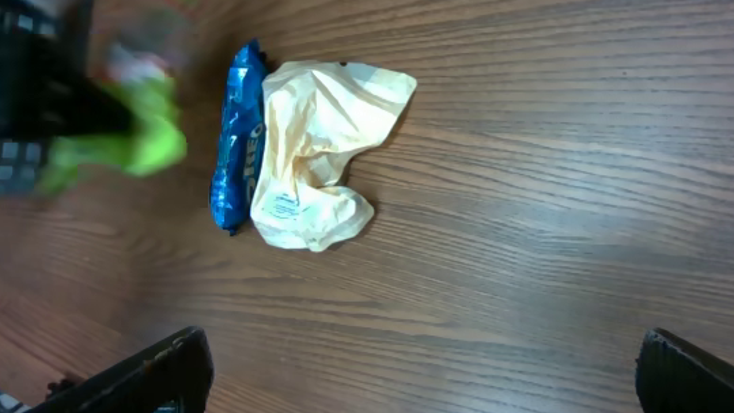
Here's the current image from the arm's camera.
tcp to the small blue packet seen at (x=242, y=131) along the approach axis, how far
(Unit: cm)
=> 33 cm
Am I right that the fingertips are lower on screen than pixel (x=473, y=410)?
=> No
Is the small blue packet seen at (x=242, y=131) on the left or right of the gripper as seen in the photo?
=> Left
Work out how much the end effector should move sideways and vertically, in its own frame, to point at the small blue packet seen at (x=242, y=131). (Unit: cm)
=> 17 cm left, 5 cm down
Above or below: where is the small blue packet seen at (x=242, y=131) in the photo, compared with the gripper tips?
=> Above
